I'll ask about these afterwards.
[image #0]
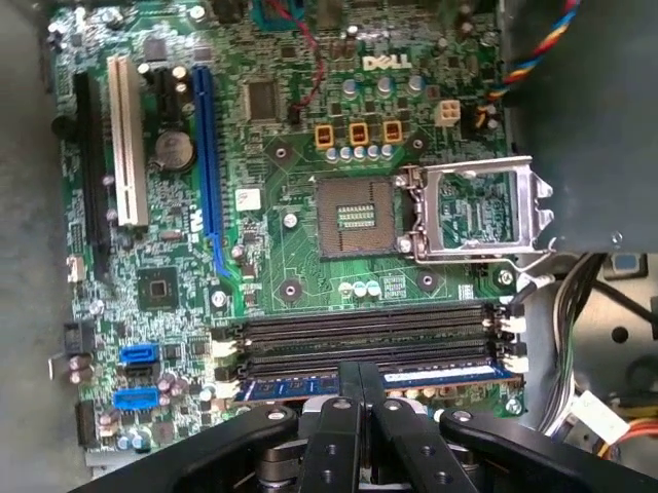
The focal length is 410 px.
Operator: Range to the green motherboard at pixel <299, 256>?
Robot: 8.8 inches
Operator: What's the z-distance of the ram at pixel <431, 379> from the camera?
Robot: 7.7 inches
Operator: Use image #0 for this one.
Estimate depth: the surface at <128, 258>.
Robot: 8.7 inches
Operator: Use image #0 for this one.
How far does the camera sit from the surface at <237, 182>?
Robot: 8.7 inches
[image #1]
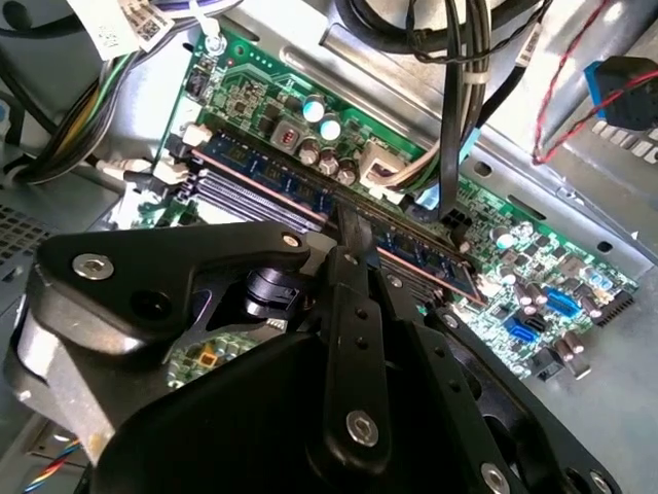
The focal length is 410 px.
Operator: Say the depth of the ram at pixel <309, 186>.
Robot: 6.8 inches
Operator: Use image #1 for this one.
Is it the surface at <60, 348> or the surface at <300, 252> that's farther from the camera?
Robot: The surface at <300, 252>
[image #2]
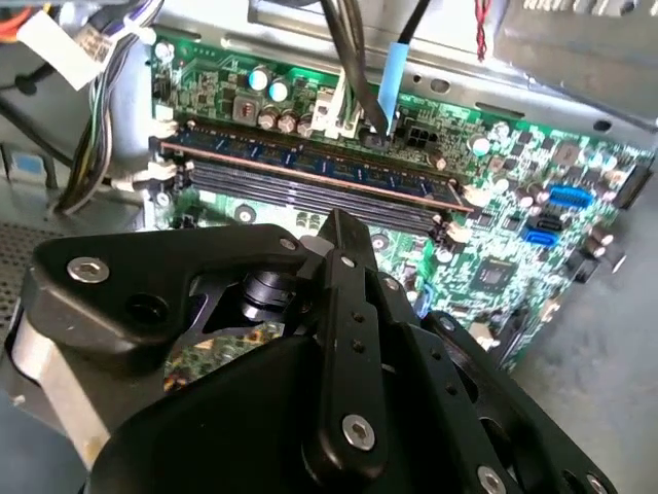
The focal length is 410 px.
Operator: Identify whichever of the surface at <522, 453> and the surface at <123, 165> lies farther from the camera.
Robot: The surface at <123, 165>
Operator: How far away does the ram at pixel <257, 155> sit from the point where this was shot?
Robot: 6.9 inches
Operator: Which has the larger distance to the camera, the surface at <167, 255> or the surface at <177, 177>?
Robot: The surface at <177, 177>
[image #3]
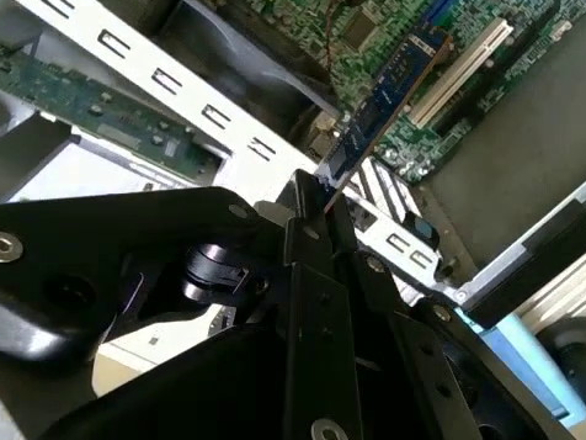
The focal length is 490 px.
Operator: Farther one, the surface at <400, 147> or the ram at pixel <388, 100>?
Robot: The surface at <400, 147>
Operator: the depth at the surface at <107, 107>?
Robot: 12.3 inches
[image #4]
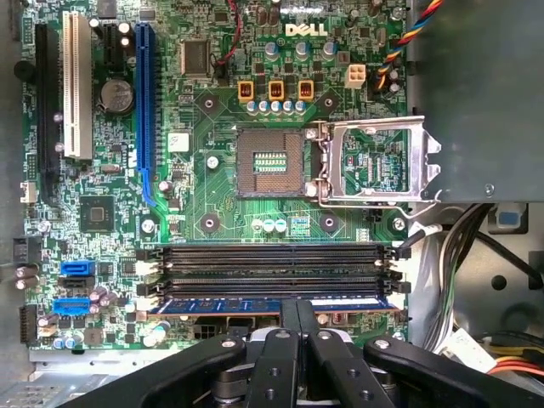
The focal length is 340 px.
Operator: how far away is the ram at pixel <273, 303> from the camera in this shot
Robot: 7.7 inches
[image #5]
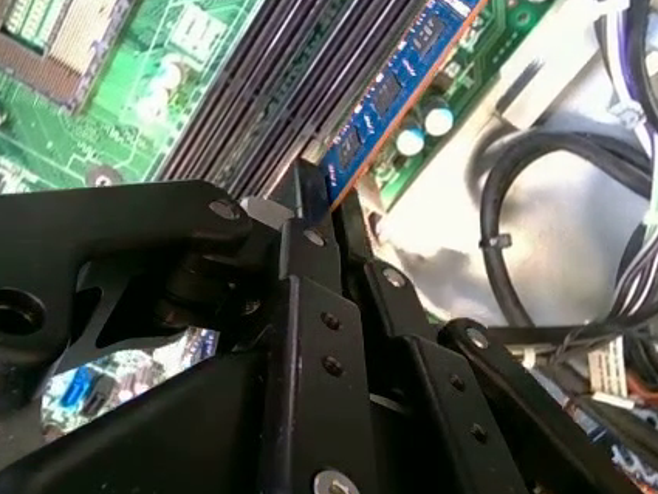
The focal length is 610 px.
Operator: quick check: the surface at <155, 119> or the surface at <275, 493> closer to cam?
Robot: The surface at <275, 493>
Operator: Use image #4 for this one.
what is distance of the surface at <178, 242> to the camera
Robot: 8.4 inches
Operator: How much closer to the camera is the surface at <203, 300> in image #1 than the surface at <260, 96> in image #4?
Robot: 4.7 inches
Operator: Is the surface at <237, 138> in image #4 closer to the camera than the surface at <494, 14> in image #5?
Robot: No
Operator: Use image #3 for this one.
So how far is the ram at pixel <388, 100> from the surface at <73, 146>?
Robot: 11.8 inches
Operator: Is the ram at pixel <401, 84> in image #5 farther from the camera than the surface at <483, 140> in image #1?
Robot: No
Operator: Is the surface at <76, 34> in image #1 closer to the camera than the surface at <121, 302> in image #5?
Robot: No
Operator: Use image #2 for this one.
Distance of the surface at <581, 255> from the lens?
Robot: 8.7 inches
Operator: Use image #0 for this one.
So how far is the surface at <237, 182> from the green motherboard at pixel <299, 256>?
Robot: 2.1 inches
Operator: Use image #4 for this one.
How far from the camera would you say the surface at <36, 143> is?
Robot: 8.4 inches
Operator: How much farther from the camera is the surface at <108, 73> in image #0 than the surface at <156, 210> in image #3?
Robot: 4.4 inches
